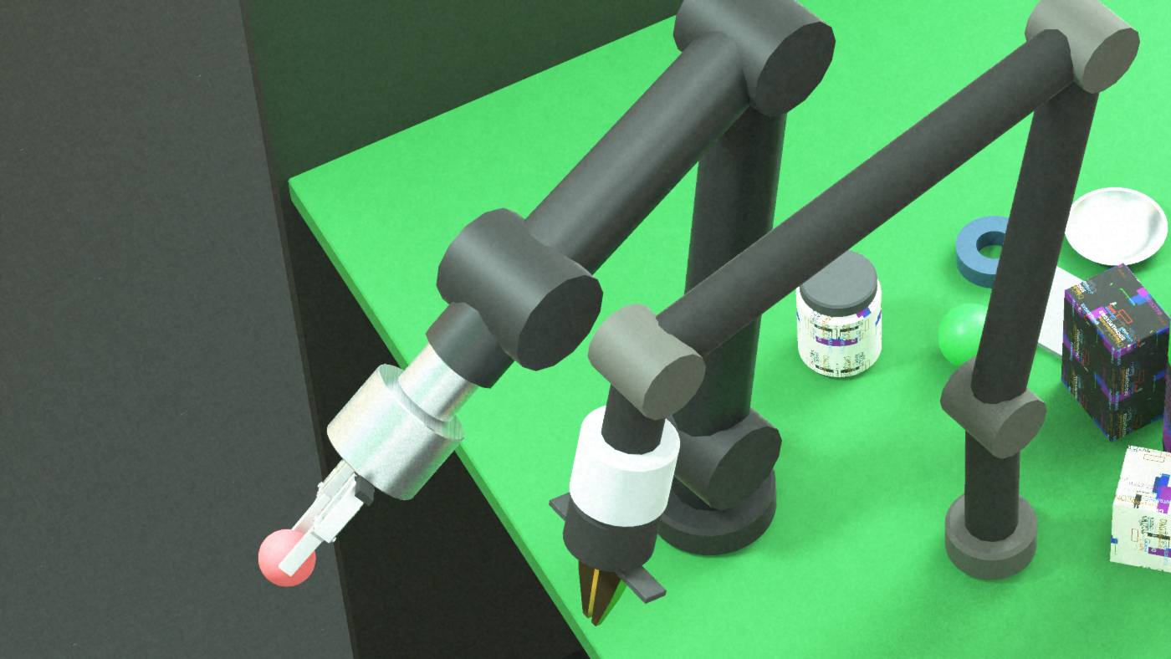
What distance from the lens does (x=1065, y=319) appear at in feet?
12.095

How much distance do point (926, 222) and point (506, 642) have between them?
0.945 meters

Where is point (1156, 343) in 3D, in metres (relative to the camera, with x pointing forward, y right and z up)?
(3.635, 0.472, -0.011)

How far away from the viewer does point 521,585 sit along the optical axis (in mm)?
4569

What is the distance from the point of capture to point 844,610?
361.4 cm

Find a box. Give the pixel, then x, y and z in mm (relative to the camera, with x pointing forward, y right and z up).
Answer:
[1115, 351], at (3615, 436, -18)

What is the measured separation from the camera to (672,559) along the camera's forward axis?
3657 millimetres

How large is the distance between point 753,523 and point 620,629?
142 mm

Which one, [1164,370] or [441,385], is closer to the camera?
[441,385]

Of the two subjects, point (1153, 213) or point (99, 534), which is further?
point (99, 534)

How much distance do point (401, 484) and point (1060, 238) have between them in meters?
0.547

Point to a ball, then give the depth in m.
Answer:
[277,555], 3.266 m

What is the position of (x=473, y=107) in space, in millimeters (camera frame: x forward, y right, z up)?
(3996, -102, 202)

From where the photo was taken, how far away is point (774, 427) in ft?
11.796

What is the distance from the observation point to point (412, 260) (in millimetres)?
3884

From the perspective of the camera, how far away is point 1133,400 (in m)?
3.679

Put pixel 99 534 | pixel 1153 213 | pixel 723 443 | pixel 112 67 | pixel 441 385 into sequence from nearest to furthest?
pixel 441 385, pixel 723 443, pixel 1153 213, pixel 99 534, pixel 112 67

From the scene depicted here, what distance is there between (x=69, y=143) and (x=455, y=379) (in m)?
2.084

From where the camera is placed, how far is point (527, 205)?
12.850ft
